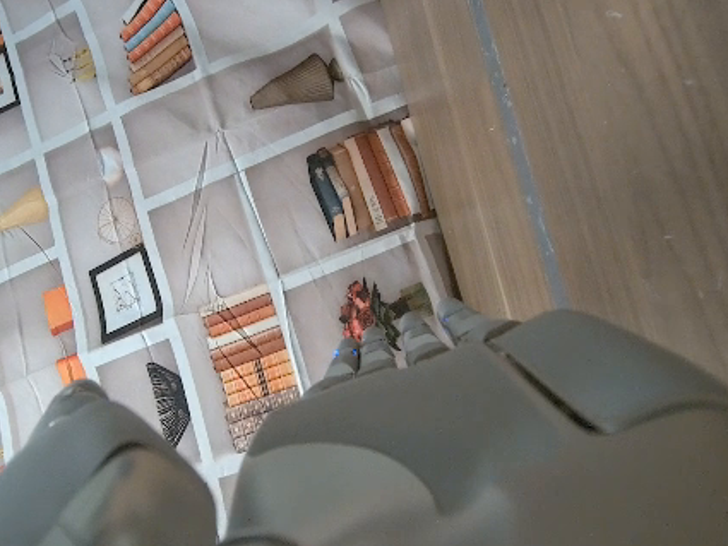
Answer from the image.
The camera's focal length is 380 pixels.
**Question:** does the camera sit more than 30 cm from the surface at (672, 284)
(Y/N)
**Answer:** N.

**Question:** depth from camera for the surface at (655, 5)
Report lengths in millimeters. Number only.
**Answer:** 147

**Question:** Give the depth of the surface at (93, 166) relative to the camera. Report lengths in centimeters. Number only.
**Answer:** 53.5

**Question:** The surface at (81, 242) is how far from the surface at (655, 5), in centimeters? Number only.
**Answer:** 64.7

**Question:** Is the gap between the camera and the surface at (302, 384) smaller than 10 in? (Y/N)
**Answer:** N.

